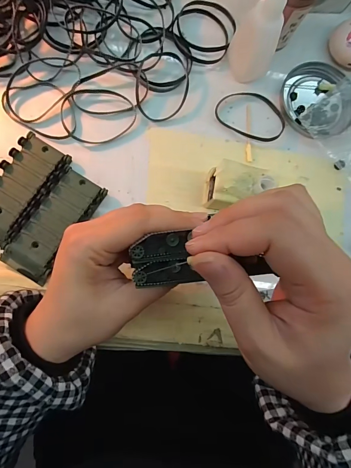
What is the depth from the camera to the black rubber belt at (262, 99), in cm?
30.8
